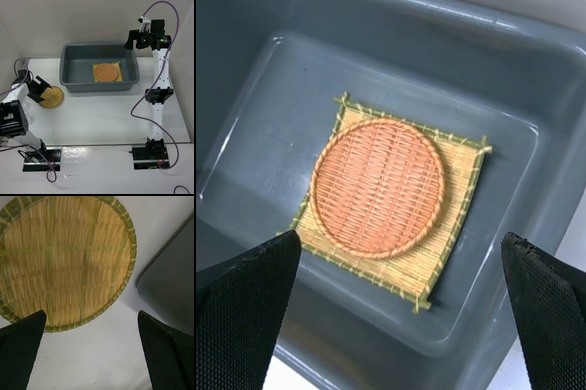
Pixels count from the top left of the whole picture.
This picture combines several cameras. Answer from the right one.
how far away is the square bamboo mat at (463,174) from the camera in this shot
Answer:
Roughly 0.415 metres from the viewpoint.
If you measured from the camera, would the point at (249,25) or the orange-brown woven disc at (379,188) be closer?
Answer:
That's the orange-brown woven disc at (379,188).
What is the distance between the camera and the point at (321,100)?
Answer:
I'd say 0.509 metres.
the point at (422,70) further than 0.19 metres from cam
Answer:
yes
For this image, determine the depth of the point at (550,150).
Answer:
Roughly 0.347 metres from the viewpoint.
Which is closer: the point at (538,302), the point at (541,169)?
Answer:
The point at (538,302) is in front.
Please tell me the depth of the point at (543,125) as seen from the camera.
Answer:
I'd estimate 0.393 metres.
